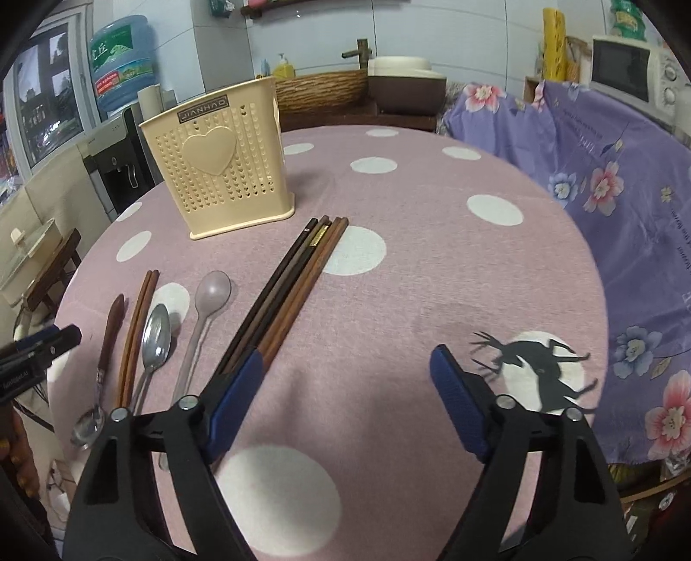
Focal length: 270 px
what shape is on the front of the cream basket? A heart.
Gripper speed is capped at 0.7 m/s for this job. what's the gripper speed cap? It's 0.7 m/s.
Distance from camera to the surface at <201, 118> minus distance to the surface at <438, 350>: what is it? 3.1 inches
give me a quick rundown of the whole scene A round table with a pink, white-dotted cover holds a cream perforated basket, several chopsticks and some spoons. Two dark gripper fingers with blue pads reach in from the bottom. Behind the table are a water dispenser, a woven basket, a microwave and a purple floral cloth.
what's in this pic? A gripper over a round table with chopsticks, spoons and a cream plastic basket on it, in what looks like a kitchen.
